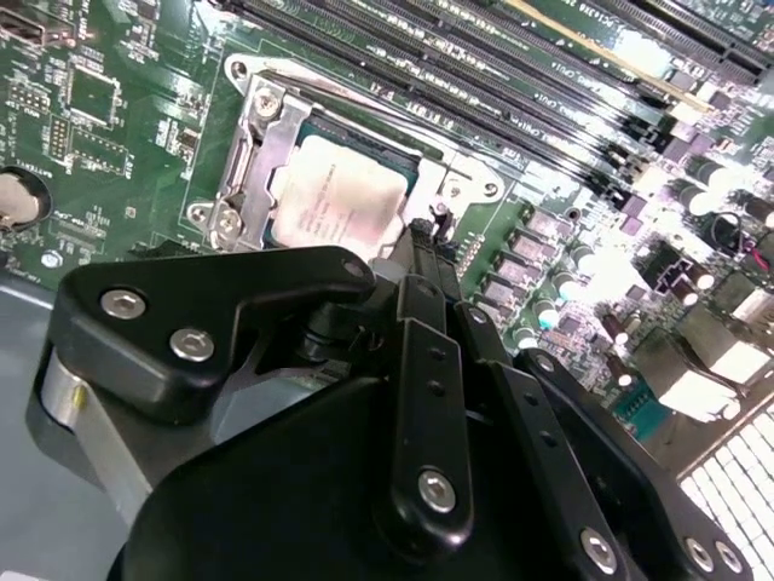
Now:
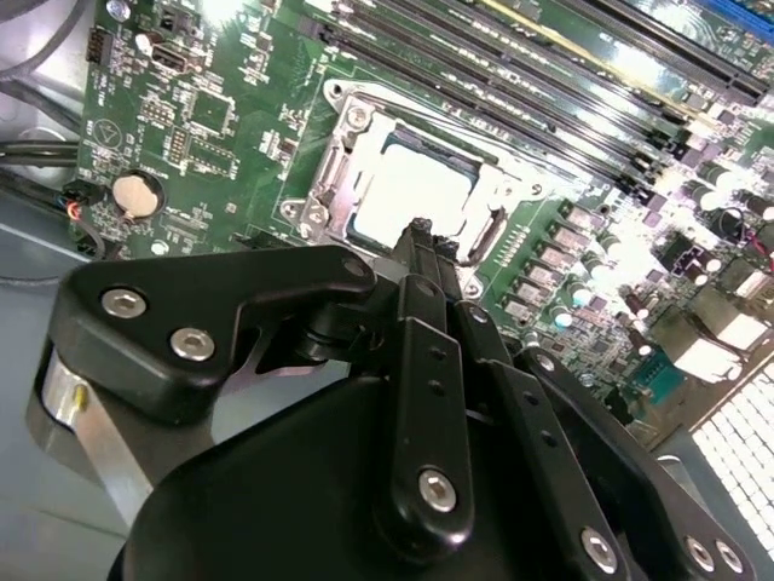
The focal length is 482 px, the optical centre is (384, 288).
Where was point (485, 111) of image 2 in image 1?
[423, 94]
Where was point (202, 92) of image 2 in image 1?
[80, 72]
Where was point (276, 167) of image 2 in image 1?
[178, 164]
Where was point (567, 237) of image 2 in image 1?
[529, 248]
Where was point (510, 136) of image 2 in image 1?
[455, 124]
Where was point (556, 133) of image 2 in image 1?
[511, 121]
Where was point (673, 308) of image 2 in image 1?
[658, 330]
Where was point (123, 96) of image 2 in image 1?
out of view
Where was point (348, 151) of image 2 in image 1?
[258, 144]
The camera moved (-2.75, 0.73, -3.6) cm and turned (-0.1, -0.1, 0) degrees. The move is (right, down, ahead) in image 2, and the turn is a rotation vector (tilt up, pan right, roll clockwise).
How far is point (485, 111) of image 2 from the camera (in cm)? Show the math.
Match in image 1: (423, 94)
Lens distortion: small
With the camera's turn undone = (423, 94) rotated by (0.1, 0.1, 0) degrees = (424, 93)
Disparity in x = 424 − 485 = -61 px
Pixels from centre = 424 − 384 = 40 px
Depth = (focal length × move right − pixels from centre × move ahead) / disparity = (482 × (-2.75) − 40 × (-3.6)) / (-61) = (-1325.5 − (-144)) / (-61) = -1181.5 / (-61) = 19.4 cm
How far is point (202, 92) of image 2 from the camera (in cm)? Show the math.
Match in image 1: (80, 72)
Lens distortion: small
With the camera's turn undone = (80, 72) rotated by (0.1, 0.1, 0) degrees = (81, 71)
Disparity in x = 81 − 202 = -121 px
Pixels from centre = 81 − 384 = -303 px
Depth = (focal length × move right − pixels from centre × move ahead) / disparity = (482 × (-2.75) − (-303) × (-3.6)) / (-121) = (-1325.5 − 1090.8) / (-121) = -2416.3 / (-121) = 20.0 cm
